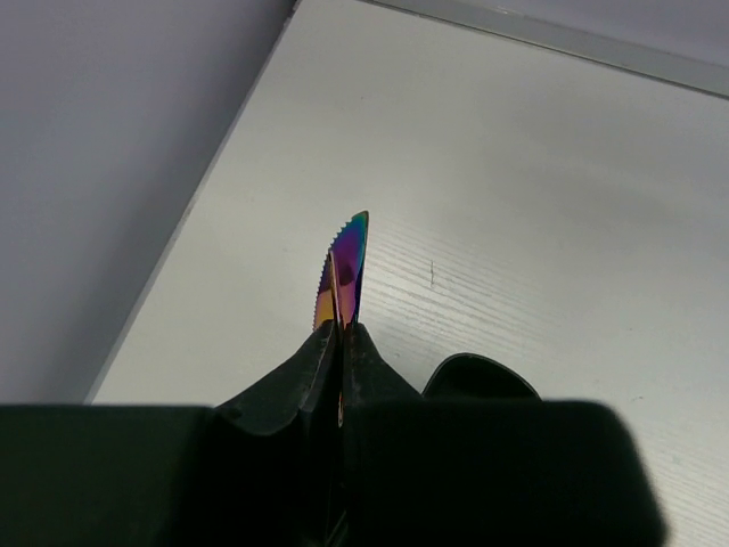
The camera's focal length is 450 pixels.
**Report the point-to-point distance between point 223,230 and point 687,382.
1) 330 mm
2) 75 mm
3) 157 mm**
1

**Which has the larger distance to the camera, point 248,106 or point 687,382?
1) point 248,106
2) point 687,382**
1

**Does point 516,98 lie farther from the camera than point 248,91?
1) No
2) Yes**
1

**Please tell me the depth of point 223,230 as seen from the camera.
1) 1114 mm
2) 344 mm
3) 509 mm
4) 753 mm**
2

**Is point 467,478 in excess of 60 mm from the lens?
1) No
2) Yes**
1

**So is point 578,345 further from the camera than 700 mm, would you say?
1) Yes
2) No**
2

